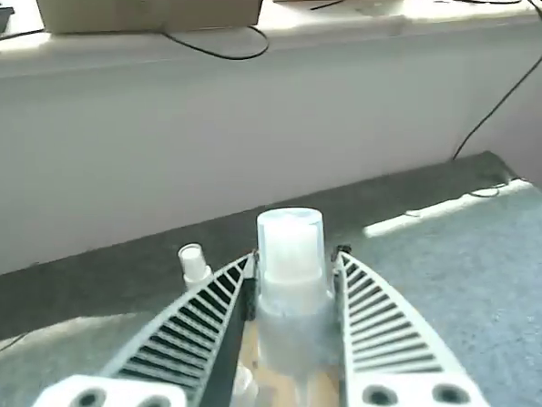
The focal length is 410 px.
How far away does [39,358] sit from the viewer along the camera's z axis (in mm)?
406

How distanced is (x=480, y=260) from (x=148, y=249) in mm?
432

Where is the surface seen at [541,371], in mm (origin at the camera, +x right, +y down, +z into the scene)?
(280, 175, 425)

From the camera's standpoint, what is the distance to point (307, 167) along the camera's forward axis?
0.589 m

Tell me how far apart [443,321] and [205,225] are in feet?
1.042

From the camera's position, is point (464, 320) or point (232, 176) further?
point (232, 176)

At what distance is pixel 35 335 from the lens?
16.72 inches

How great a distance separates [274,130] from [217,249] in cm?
16.9

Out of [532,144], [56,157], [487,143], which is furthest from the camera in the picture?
[532,144]

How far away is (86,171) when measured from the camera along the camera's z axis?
451mm

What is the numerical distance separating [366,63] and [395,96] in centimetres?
8.5

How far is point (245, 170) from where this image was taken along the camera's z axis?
54.4 cm

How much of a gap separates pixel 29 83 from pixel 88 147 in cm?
8.3

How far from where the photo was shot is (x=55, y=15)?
1.058 feet

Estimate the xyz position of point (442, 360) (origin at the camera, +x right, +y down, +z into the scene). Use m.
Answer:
(0.036, 0.033, 0.086)

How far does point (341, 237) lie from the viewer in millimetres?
560

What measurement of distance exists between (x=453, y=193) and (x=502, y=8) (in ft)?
0.873

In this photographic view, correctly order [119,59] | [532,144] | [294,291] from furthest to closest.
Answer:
1. [532,144]
2. [119,59]
3. [294,291]

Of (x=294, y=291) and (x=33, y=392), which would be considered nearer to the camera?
(x=294, y=291)

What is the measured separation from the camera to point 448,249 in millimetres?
555

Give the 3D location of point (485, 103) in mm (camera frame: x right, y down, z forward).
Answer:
(347, -162, 666)

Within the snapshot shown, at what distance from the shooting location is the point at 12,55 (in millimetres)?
326

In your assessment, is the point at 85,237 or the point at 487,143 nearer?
the point at 85,237
